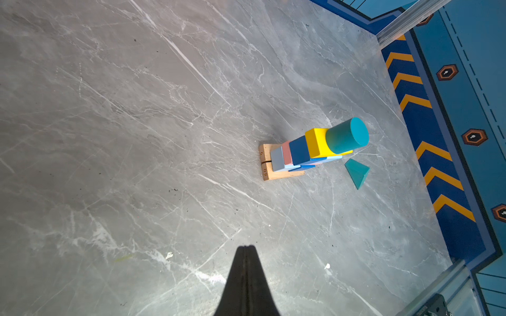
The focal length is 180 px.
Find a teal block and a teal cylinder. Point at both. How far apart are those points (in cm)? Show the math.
Teal block: at (357, 169), depth ≈ 36.3 cm
Teal cylinder: at (346, 136), depth ≈ 18.3 cm
Difference across the image ≈ 13.2 cm
Depth difference = 36.3 - 18.3 = 18.0 cm
Total distance = sqrt(difference across the image^2 + depth difference^2) = sqrt(13.2^2 + 18.0^2) = 22.3 cm
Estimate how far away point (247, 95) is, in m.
0.303
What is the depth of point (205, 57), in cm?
28.1
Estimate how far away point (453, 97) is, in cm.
53.3
